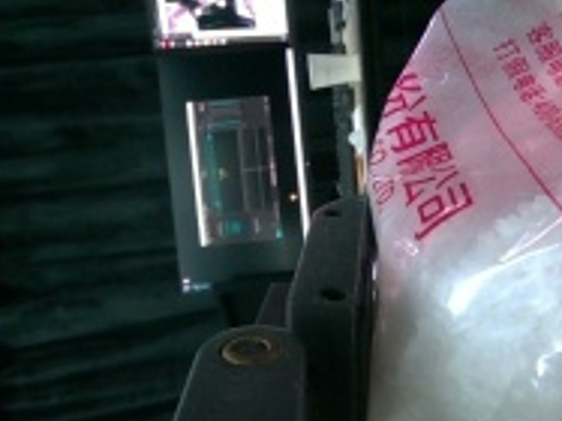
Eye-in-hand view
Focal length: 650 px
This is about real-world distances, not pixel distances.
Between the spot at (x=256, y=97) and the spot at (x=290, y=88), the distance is 0.09 metres.
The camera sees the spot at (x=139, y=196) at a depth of 2.21 metres.
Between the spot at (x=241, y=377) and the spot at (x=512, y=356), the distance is 0.03 metres.
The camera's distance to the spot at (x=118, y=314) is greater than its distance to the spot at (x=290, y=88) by 0.53 metres.
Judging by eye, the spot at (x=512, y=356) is 0.07 metres from the camera.
